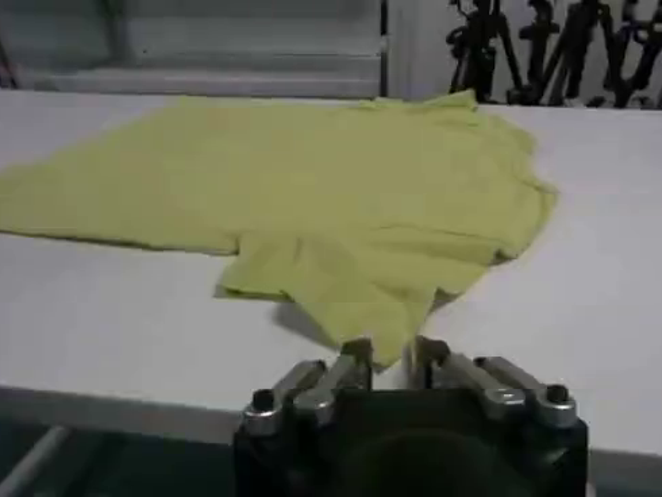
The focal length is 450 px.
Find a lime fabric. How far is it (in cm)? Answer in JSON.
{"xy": [369, 199], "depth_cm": 38.4}
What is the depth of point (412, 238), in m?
0.312
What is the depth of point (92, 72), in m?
1.265
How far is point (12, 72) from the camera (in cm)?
110.5
